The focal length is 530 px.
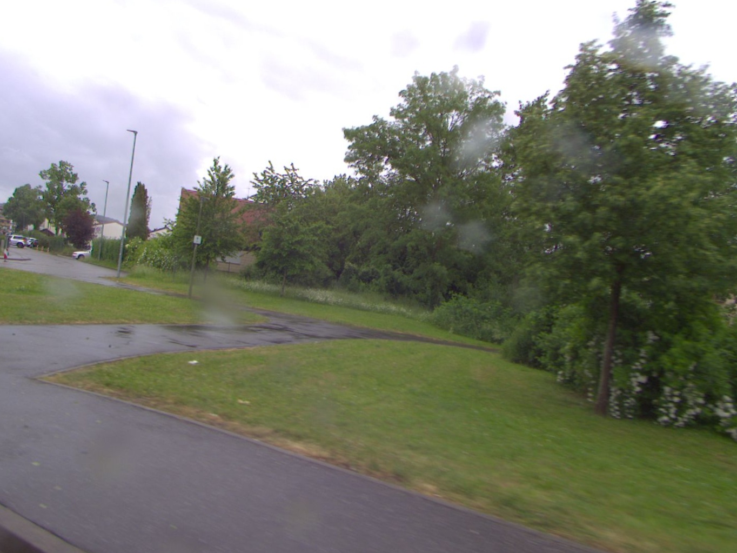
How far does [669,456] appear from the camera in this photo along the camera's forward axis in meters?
7.16

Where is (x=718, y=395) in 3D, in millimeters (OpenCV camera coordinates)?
(5700, 1895, 9374)

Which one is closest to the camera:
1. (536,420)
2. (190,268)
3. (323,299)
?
(536,420)

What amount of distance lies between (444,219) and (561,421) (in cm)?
2382

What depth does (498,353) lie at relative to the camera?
19.7 meters

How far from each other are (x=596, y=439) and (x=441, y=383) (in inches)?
125

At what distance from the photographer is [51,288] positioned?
16.0 meters

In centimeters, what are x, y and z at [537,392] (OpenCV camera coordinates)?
(328, 220, 1081)

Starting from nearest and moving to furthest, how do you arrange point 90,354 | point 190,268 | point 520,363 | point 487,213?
point 90,354
point 520,363
point 487,213
point 190,268

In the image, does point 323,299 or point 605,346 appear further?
point 323,299

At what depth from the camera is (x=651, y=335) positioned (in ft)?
31.8

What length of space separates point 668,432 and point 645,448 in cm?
203

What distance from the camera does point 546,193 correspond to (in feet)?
29.6

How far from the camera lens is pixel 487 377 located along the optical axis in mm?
11946

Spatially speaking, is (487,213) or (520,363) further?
(487,213)

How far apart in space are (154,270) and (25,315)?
78.7ft

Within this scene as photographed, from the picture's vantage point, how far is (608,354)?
961 cm

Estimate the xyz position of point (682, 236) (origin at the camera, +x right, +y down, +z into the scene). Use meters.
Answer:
(4.41, -0.54, 8.11)

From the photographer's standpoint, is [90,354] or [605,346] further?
[605,346]

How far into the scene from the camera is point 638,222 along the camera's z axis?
28.7 feet

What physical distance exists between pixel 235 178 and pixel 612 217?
95.7ft

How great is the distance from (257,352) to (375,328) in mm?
13032

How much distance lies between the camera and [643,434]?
8.55m
